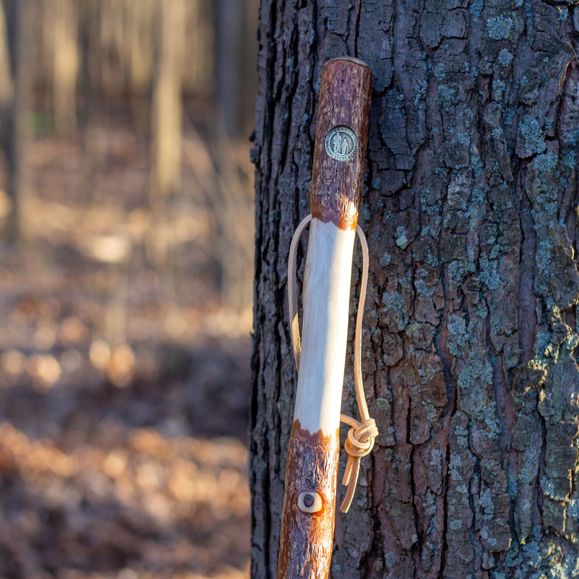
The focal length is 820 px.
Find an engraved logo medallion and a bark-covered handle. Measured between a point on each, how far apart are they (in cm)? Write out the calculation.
Engraved logo medallion: pixel (341, 143), depth ≈ 51.4 cm
Bark-covered handle: pixel (340, 141), depth ≈ 51.4 cm
Offset in the image plane ≈ 0.1 cm
Depth offset = 51.4 − 51.4 = 0.0 cm
Straight-line distance = √(offset in the image plane² + depth offset²) = √(0.1² + 0.0²) = 0.1 cm
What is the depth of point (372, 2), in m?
0.535
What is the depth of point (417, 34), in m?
0.530
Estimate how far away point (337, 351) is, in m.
0.508
